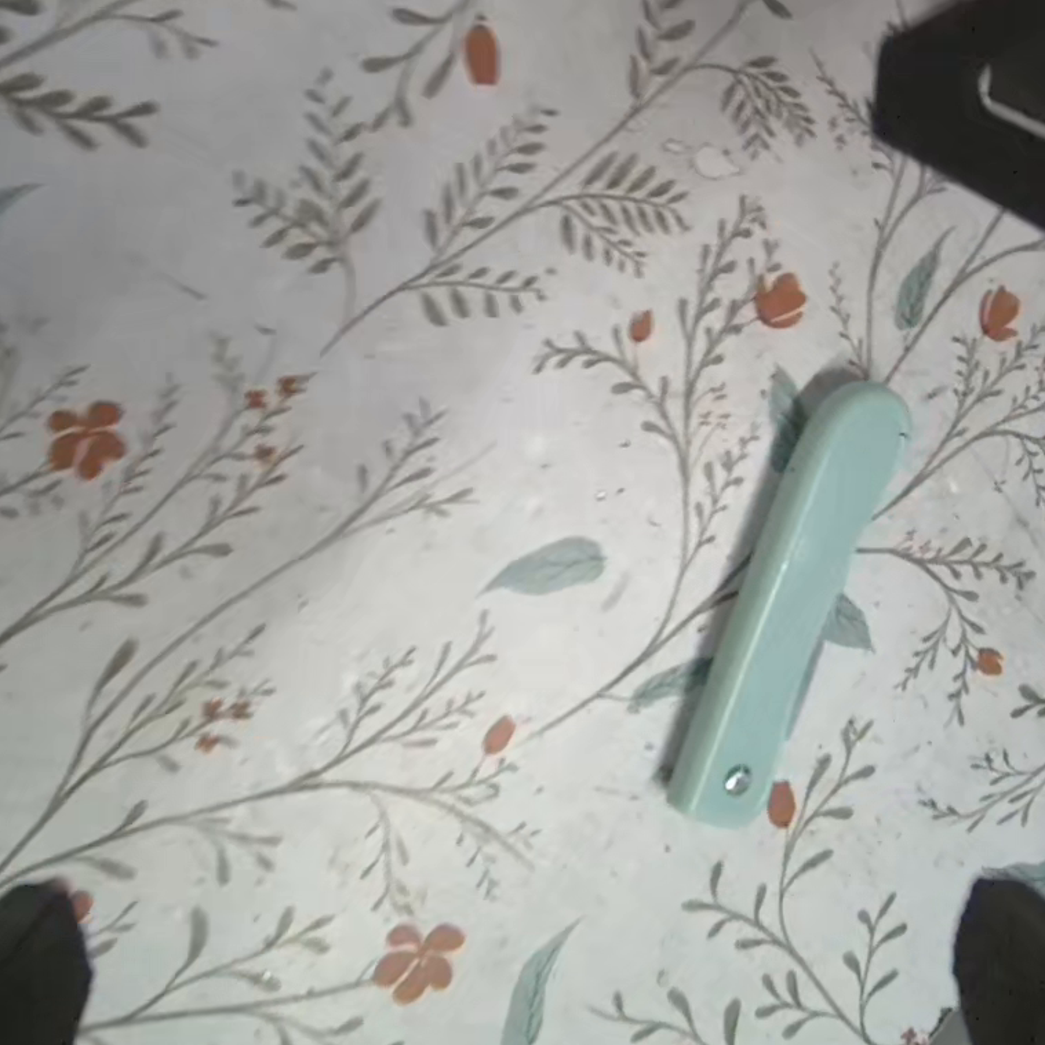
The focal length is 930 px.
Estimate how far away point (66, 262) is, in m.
0.16
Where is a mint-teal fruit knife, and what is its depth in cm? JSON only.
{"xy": [859, 430], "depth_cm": 19.4}
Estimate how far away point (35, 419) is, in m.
0.17
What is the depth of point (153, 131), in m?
0.17
